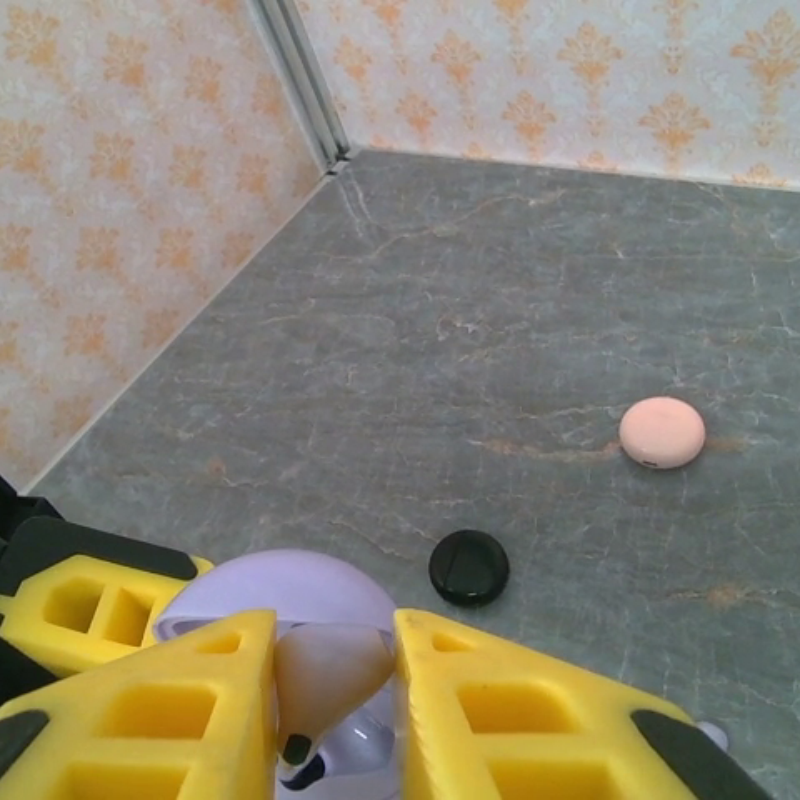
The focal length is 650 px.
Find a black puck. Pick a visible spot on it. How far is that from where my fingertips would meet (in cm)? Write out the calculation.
Where the fingertips would meet: at (339, 639), depth ≈ 9.3 cm
Black puck: at (469, 559), depth ≈ 40.2 cm
Ahead = object depth - fingertip depth = 40.2 - 9.3 = 30.9 cm
Right of the fingertips ≈ 8.1 cm
Down from the fingertips ≈ 6.7 cm
Straight-line distance = sqrt(ahead^2 + right^2 + down^2) = sqrt(30.9^2 + 8.1^2 + 6.7^2) = 32.6 cm
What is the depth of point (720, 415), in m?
0.420
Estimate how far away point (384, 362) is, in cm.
56.3
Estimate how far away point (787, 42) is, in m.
0.470
